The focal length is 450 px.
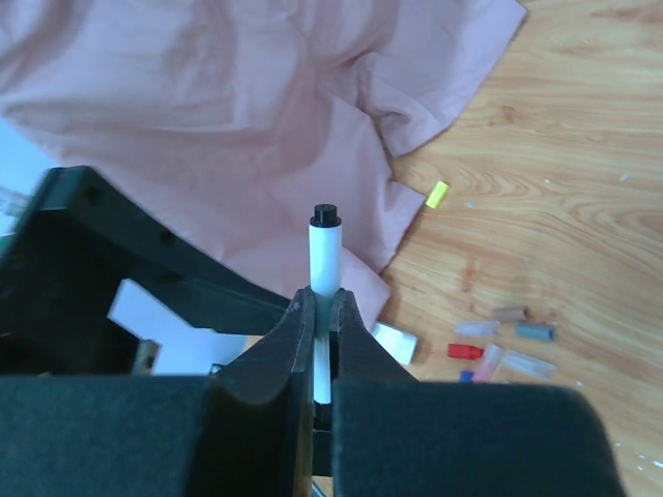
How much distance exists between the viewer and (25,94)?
1.126 feet

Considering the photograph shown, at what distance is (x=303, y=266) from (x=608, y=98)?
1.100ft

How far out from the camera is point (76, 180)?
161mm

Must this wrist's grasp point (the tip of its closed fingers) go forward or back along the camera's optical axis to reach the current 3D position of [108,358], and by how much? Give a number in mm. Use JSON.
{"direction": "forward", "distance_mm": 39}

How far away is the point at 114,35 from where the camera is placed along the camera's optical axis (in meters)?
0.371

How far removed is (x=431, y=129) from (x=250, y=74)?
21.8 centimetres

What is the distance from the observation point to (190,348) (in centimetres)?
69.6

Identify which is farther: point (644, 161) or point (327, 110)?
point (327, 110)

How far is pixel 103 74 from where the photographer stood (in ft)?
1.211

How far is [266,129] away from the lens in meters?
0.474

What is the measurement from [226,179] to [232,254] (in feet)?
0.287

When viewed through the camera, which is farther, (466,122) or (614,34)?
(466,122)

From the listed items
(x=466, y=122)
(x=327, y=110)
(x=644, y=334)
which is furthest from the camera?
(x=327, y=110)

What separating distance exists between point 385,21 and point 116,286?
520 millimetres

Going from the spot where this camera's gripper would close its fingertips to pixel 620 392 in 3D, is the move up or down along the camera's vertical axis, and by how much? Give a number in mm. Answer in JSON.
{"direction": "down", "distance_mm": 88}

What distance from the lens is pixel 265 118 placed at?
1.530 ft

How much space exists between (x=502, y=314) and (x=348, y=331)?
0.330 m

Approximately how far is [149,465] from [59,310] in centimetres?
15.4

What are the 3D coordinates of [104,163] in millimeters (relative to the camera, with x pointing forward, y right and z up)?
(401, -202, 76)

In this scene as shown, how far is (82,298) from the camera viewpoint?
0.169 m

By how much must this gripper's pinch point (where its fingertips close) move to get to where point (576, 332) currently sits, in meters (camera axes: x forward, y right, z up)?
(0.205, 0.200, -0.050)

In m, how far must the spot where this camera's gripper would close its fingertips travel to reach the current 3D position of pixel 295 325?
0.040

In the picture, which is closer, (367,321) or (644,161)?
(644,161)

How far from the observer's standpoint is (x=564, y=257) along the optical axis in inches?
14.95

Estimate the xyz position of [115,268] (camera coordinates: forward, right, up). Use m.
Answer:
(0.183, -0.087, -0.008)

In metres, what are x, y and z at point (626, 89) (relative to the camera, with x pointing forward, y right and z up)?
(0.383, 0.262, 0.141)

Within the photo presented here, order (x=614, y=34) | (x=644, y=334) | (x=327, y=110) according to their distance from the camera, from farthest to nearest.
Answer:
(x=327, y=110) → (x=614, y=34) → (x=644, y=334)
